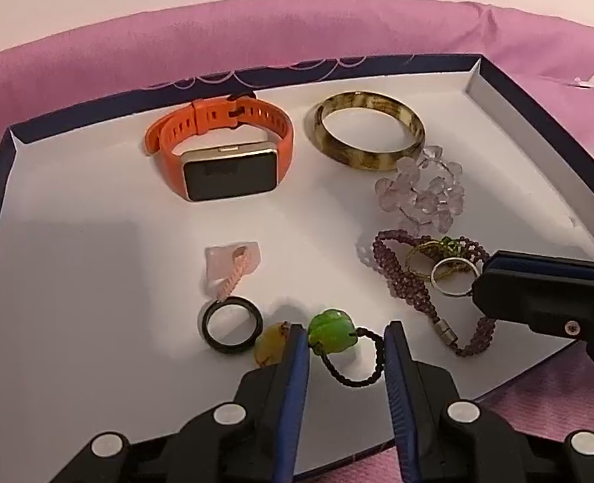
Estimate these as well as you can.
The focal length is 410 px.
### Camera distance of the surface at <2, 263>? Reply in plain English.
I'd say 14.5 centimetres.

### How far into the scene is the surface at <286, 249>, counting from the camera? Reply in plain English.
Close to 17.0 centimetres.

### Who's closer to the camera, the surface at <446, 453> or the surface at <194, 350>? Reply in plain English.
The surface at <446, 453>, I think.

### Work out how far the surface at <318, 16> is from the camera's viewpoint. Reply in plain English.
That's 25.8 centimetres.

### For the surface at <29, 50> and the surface at <4, 212>, whose distance to the camera is larger? Reply in plain English.
It would be the surface at <29, 50>.

